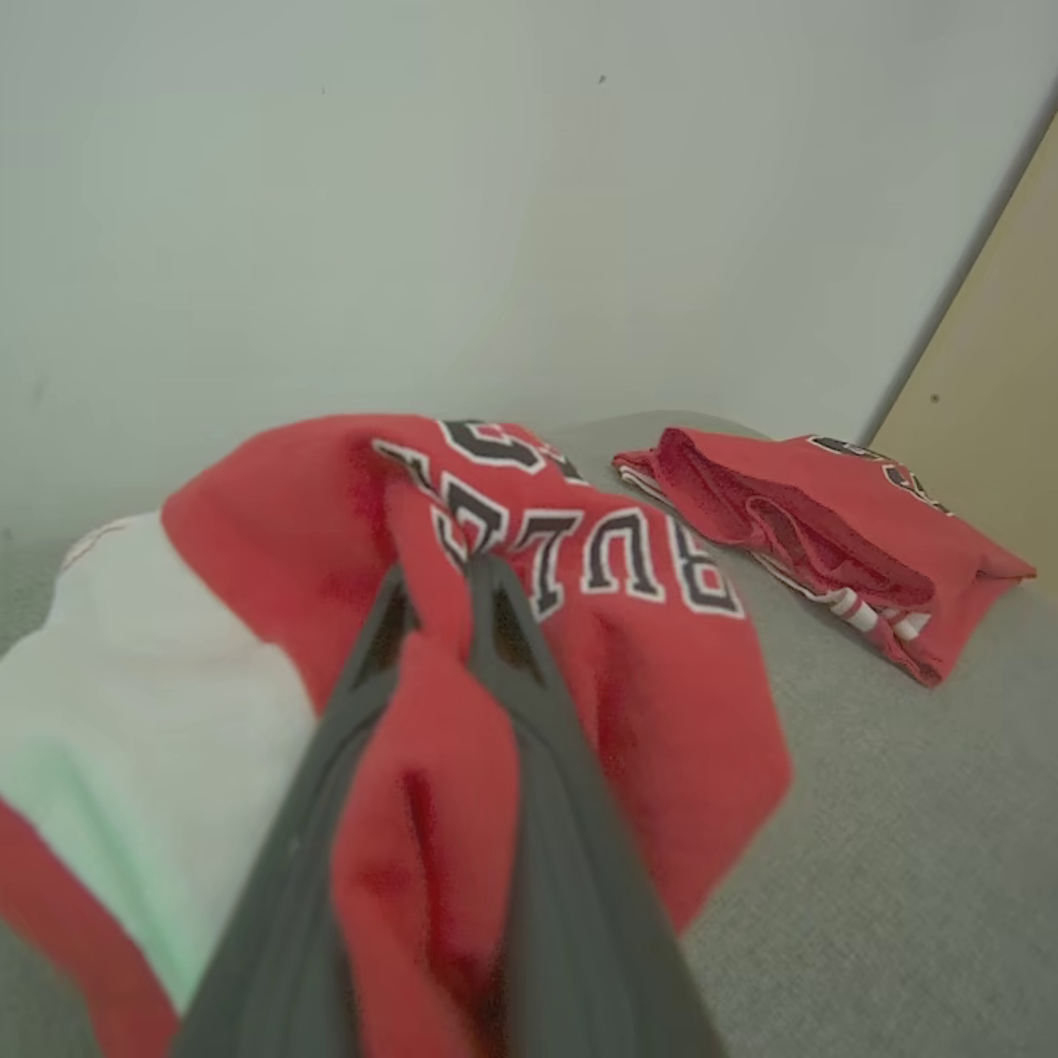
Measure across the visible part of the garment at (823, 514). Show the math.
Actual size ≈ 17.1 cm
Edges: (700, 431), (980, 619)
Size in pixels = √((980 − 700)² + (619 − 431)²) = 337 px
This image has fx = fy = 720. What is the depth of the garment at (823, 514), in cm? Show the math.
Depth = focal length × actual size / size in pixels = 720 × 17.1 / 337 = 36.5 cm
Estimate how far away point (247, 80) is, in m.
0.368
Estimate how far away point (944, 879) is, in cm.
22.6
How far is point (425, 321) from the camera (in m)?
0.525
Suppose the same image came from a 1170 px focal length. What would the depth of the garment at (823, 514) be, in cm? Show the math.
Depth = focal length × actual size / size in pixels = 1170 × 17.1 / 337 = 59.4 cm
